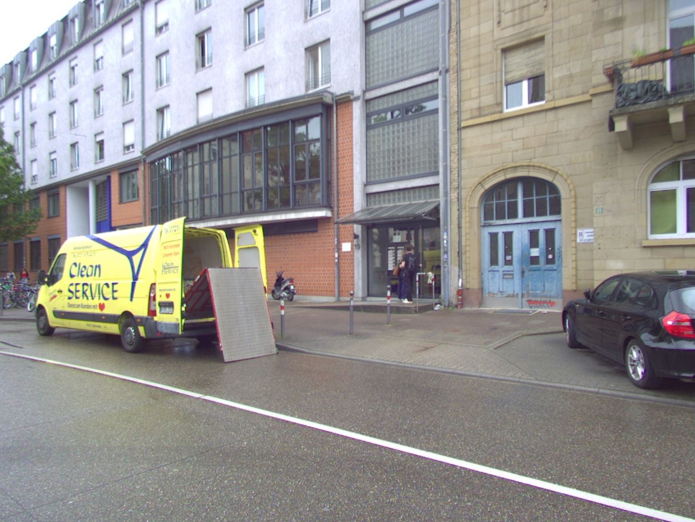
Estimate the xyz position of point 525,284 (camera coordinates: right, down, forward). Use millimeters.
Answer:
(5025, 656, 13803)

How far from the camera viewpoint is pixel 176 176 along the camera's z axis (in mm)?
22566

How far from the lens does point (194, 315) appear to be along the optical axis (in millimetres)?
9611

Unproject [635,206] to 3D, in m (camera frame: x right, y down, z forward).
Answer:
(6.75, -1.25, 11.59)

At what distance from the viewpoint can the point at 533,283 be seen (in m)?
13.7

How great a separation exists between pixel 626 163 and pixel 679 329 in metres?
7.20

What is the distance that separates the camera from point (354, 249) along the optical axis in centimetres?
1719

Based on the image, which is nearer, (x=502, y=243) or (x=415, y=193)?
(x=502, y=243)

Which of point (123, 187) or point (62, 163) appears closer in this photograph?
point (123, 187)

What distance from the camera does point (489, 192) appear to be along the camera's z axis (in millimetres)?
14434

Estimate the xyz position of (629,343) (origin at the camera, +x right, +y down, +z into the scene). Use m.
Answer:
(3.77, 1.07, 6.58)

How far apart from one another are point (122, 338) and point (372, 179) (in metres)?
10.3

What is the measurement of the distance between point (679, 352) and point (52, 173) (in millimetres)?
38936

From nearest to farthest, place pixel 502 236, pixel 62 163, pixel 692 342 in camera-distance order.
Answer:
pixel 692 342, pixel 502 236, pixel 62 163

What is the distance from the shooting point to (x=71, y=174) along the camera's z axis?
105 ft

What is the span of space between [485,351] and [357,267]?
8865 mm

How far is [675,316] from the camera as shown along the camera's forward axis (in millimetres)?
5767

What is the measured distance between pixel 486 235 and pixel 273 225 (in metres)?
9.06

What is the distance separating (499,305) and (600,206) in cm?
379

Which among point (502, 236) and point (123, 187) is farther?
point (123, 187)

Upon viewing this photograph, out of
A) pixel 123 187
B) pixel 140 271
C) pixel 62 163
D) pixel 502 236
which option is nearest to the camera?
pixel 140 271

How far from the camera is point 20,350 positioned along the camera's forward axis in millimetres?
9688

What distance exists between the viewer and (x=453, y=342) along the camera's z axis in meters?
9.56
